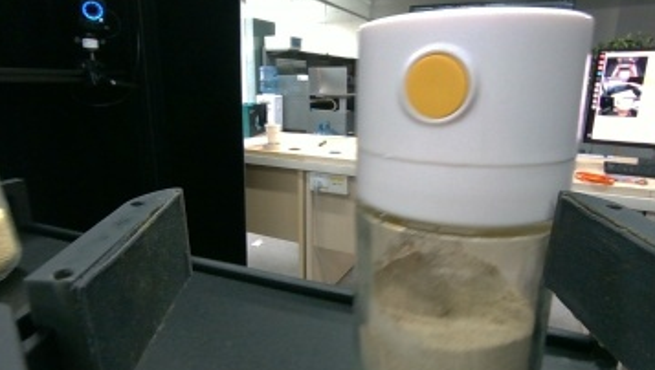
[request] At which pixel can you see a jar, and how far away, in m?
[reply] column 463, row 206, 0.10 m
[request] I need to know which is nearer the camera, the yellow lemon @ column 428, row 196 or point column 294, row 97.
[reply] No yellow lemon visible.
